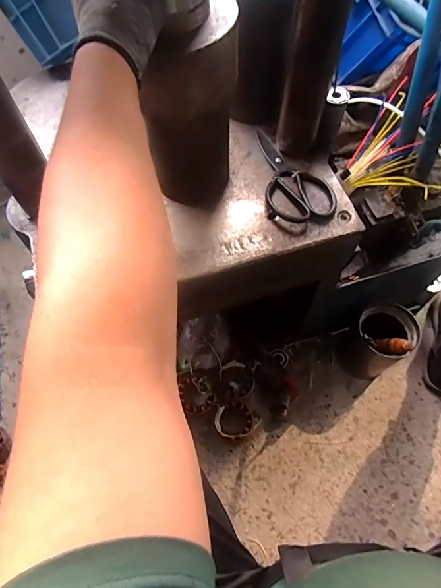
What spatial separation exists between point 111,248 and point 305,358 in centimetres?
77.6

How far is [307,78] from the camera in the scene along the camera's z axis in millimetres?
493

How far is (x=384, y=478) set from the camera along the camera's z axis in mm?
780

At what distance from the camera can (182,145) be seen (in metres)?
0.454

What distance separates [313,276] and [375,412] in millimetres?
419

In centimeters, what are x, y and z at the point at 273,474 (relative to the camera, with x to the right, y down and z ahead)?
(11.1, 38.2, 78.6)

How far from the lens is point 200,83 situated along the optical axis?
1.281ft

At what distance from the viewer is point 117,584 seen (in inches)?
5.27

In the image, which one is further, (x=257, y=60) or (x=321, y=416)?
(x=321, y=416)

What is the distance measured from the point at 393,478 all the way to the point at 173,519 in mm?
784

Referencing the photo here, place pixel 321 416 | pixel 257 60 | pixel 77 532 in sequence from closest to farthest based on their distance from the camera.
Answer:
1. pixel 77 532
2. pixel 257 60
3. pixel 321 416

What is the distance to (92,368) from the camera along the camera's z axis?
0.554ft

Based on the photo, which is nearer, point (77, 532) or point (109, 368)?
point (77, 532)

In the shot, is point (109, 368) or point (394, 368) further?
point (394, 368)

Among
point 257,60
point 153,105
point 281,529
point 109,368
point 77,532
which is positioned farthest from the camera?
point 281,529

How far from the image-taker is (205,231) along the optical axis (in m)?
0.533

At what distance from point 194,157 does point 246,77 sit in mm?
190

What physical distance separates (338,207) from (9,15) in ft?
1.985

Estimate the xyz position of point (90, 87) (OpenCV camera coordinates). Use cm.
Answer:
(-9.4, -14.9, 27.1)

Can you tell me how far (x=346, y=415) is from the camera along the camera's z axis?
84.0 cm

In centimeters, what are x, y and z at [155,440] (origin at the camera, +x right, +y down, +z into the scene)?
(-3.0, 6.8, 17.1)

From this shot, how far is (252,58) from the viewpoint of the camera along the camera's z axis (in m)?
0.541

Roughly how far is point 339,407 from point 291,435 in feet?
0.422
